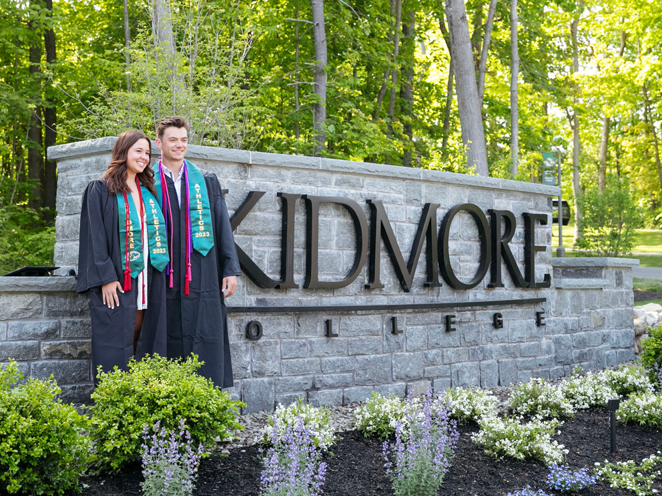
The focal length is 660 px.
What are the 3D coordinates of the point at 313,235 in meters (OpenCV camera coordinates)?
(-0.14, -0.11, 5.38)

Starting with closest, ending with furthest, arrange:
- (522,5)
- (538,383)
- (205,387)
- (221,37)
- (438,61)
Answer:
(205,387) → (538,383) → (221,37) → (522,5) → (438,61)

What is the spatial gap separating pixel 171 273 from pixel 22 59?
11.5 metres

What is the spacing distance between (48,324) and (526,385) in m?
3.83

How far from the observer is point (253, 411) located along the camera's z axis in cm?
509

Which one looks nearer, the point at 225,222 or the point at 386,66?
the point at 225,222

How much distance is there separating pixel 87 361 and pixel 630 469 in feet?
11.7

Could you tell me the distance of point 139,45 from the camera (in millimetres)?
9047

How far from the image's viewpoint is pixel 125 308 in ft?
13.2

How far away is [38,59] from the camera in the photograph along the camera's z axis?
15368 mm

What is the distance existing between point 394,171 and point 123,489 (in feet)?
11.8

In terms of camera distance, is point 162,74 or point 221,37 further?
point 221,37

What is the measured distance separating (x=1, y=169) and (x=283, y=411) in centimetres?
1641

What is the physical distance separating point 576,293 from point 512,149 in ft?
23.2

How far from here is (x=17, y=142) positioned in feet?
55.7

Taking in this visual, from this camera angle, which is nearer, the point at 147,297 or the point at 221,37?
the point at 147,297

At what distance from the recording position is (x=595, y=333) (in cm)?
798

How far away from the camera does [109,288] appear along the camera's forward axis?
3.94 m

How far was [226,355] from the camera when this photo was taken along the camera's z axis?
14.7 ft

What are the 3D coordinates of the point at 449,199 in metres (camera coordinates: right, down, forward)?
(1.14, -0.47, 6.41)

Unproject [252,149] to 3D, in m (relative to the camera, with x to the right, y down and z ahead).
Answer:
(-1.13, -1.41, 9.51)

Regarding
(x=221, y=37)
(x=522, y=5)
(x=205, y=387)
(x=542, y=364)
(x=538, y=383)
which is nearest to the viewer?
(x=205, y=387)

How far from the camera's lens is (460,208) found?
21.0 feet
